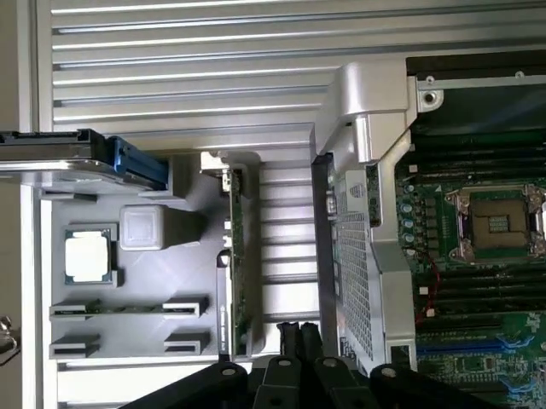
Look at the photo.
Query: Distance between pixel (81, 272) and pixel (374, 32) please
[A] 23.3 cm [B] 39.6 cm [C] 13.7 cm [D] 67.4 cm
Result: B
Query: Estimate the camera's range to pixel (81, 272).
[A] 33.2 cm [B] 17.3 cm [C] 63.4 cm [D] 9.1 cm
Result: A
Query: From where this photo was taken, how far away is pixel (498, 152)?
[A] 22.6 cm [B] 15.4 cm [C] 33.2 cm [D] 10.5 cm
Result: C
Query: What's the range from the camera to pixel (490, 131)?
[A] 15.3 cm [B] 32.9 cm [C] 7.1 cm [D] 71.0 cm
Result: B
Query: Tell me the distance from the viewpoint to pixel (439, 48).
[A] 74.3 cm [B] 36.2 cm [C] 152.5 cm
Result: B
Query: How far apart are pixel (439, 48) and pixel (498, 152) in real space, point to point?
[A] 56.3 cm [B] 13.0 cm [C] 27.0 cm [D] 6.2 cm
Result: B
